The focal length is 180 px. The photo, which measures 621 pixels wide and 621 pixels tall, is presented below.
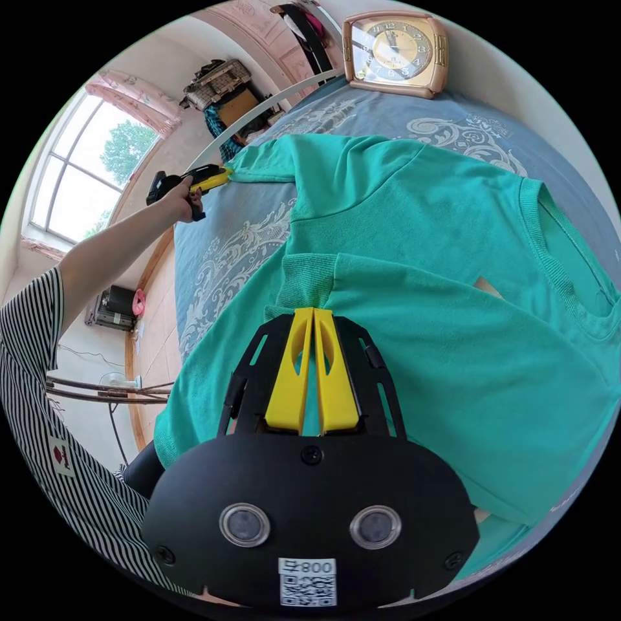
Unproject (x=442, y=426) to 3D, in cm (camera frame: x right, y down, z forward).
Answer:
(17.1, 14.7, 18.0)

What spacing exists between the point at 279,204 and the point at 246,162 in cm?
39.5

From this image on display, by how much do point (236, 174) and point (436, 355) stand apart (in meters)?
0.856

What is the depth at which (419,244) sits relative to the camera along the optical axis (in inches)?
9.48

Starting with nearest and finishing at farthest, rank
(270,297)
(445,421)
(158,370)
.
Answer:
(445,421) → (270,297) → (158,370)

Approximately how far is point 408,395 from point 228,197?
81.1 cm

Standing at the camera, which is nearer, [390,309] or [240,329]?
[390,309]

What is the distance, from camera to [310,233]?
0.317 meters

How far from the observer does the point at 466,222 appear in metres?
0.209

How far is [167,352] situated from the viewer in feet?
7.032

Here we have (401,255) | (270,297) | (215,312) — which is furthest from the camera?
(215,312)

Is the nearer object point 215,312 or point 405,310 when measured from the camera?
point 405,310

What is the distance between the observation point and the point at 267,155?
506mm

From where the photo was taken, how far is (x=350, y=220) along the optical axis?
0.984 ft

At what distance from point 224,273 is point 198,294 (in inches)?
5.15

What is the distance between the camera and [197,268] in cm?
53.0

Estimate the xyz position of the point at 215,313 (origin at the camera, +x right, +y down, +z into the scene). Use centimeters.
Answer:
(-25.3, -0.9, 42.3)

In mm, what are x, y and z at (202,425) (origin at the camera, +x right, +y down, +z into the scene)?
(-281, 274, 357)

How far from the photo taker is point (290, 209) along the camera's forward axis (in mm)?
387

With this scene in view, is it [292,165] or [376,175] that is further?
[292,165]

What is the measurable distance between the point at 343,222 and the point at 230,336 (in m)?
0.328

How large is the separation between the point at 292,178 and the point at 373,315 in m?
0.420

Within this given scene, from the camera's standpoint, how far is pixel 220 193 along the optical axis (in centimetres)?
61.4
